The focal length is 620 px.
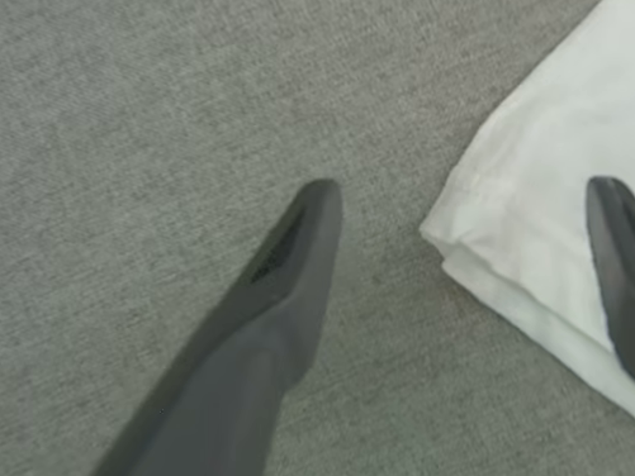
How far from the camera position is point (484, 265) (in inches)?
5.68

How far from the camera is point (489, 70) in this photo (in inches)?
5.48

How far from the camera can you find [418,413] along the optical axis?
152mm

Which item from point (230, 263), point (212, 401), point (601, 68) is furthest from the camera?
point (230, 263)

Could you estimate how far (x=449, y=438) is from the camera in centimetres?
15.1

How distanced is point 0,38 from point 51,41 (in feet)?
0.04

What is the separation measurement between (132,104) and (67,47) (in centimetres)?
2.1

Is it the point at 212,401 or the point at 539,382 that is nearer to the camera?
the point at 212,401

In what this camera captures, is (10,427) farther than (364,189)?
Yes

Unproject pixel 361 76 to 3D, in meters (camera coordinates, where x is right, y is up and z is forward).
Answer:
(0.010, 0.039, 0.145)

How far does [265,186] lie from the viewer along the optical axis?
151 millimetres

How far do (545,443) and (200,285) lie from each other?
0.09m

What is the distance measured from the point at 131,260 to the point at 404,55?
82 millimetres

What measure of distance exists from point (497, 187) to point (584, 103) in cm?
2.9

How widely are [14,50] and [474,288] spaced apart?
0.411 feet

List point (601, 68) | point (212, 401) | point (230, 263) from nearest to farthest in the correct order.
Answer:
point (212, 401) → point (601, 68) → point (230, 263)

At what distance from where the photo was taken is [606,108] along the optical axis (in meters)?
0.13

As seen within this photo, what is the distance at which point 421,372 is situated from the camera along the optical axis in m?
0.15

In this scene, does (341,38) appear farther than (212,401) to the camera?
Yes

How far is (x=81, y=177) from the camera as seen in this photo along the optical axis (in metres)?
0.16

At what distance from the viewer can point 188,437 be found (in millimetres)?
70

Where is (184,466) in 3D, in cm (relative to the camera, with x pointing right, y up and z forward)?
(-1.3, -2.3, 6.9)

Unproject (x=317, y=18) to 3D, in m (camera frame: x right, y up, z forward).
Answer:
(0.000, 0.053, 0.145)
